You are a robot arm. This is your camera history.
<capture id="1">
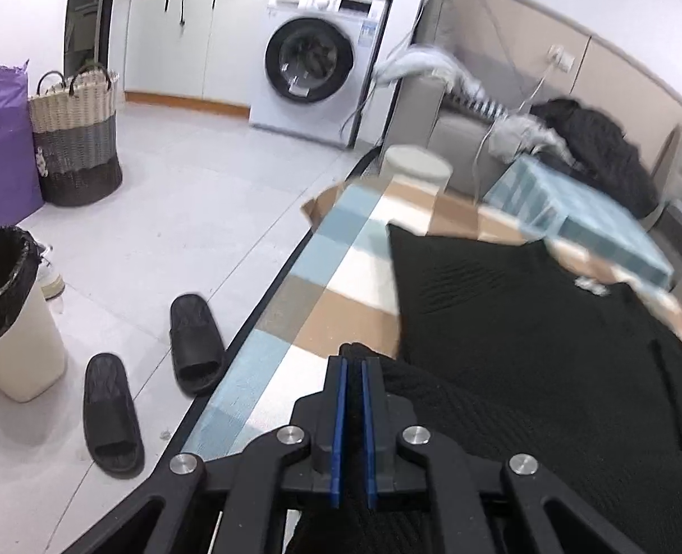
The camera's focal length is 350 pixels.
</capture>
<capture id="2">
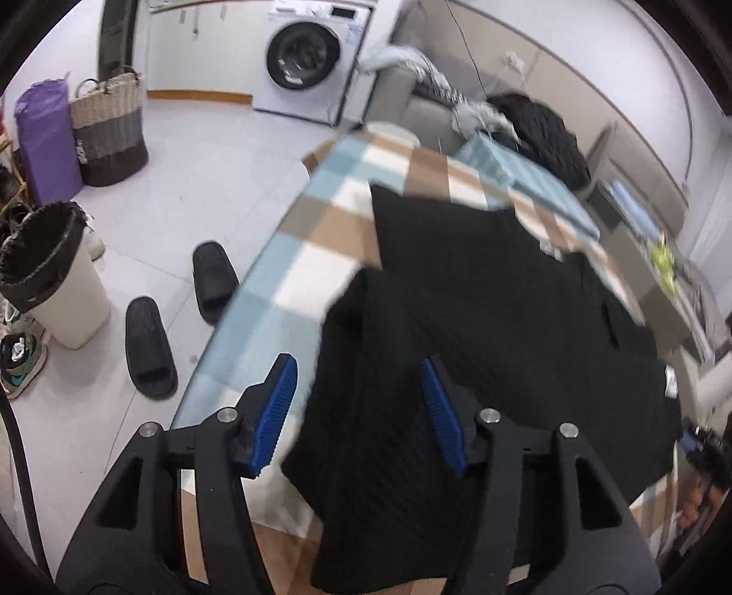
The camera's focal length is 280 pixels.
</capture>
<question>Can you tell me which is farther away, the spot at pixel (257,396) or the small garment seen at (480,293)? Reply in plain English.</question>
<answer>It would be the small garment seen at (480,293).</answer>
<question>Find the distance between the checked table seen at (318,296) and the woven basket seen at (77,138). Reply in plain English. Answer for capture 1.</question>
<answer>Best guess: 125.8 cm.</answer>
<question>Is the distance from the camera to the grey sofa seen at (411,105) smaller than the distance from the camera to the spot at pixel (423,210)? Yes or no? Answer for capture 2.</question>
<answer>No</answer>
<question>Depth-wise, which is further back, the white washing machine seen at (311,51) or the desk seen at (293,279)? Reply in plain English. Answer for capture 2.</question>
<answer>the white washing machine</answer>
